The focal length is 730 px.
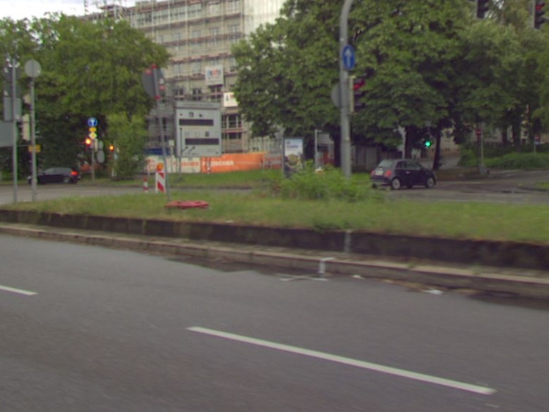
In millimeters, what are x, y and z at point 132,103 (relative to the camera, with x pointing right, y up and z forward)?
(-11869, 8361, 61386)

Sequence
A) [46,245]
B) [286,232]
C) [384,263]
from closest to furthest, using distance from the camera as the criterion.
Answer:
1. [384,263]
2. [286,232]
3. [46,245]

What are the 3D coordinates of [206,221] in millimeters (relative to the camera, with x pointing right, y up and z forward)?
(-1245, -275, 13577)

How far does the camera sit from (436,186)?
47745 mm

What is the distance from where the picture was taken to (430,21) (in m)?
46.2

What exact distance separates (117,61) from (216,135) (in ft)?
66.4

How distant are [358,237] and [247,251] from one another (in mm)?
2220

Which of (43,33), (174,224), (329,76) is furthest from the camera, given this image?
(43,33)

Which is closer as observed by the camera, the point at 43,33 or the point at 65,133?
the point at 65,133

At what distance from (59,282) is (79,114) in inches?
2105

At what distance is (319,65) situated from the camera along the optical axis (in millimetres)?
49363

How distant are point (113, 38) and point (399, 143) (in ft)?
99.1

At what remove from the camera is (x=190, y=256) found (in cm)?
1237

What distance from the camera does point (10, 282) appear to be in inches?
420

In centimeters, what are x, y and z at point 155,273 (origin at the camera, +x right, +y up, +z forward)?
(-184, -100, 1149)

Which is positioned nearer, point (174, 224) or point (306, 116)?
point (174, 224)

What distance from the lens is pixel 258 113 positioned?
48.9 m

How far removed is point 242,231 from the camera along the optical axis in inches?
495

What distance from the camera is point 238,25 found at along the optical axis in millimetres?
77278

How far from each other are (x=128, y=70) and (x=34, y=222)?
2054 inches

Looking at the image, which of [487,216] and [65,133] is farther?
[65,133]

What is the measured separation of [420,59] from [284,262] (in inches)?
1452

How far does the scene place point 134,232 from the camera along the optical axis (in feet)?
47.6
